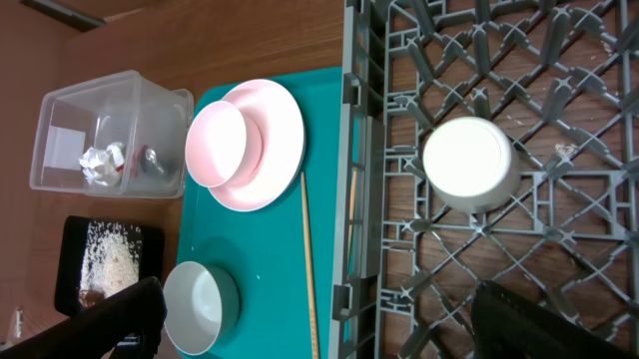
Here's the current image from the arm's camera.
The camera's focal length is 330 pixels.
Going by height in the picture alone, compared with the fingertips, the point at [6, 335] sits lower.
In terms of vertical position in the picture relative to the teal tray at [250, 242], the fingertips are further down.
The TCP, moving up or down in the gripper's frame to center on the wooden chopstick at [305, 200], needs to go 126mm down.
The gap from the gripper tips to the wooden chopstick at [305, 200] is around 316mm.
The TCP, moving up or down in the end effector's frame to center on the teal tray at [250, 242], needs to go 198mm down.
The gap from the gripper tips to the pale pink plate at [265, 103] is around 395mm.
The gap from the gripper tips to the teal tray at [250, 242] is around 372mm.
